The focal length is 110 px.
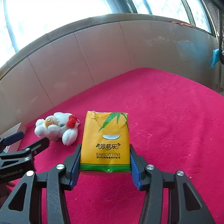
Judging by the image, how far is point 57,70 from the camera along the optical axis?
0.340m

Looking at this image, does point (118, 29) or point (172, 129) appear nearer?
point (172, 129)

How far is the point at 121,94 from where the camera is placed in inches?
11.93

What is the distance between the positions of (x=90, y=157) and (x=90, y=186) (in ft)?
0.238

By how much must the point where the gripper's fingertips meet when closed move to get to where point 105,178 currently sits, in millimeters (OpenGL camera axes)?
(0, -48, -2)

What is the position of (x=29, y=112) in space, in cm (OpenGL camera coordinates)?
(-35.5, 0.2, -35.8)

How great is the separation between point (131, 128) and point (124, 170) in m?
0.110

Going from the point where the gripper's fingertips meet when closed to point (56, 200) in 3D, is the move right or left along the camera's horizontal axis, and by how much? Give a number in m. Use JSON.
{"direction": "left", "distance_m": 0.022}

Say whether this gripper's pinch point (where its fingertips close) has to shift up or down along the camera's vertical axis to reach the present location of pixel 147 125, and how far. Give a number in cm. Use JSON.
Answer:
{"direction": "up", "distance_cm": 2.1}

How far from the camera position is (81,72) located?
15.01 inches

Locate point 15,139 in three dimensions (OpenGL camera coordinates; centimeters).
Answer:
(-20.1, -5.4, -14.7)

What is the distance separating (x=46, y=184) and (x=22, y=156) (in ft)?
0.231

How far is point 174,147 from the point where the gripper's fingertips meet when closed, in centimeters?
10.2

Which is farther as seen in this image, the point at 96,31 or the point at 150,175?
the point at 96,31

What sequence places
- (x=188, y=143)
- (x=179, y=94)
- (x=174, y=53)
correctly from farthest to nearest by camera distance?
(x=174, y=53) → (x=179, y=94) → (x=188, y=143)

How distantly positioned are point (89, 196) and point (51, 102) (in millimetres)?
384

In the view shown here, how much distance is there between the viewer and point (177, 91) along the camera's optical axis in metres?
0.233

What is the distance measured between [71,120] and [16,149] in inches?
9.77

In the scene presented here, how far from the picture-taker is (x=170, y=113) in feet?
0.615

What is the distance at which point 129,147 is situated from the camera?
4.12 inches

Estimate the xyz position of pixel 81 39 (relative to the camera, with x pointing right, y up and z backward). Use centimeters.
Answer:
(-10.9, 27.7, -31.9)

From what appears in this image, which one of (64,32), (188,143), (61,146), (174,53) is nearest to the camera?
(188,143)

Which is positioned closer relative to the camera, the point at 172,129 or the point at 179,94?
the point at 172,129

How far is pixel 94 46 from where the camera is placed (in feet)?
1.149

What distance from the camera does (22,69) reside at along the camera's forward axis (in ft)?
0.895

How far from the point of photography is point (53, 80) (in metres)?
0.351

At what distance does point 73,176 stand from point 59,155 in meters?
0.147
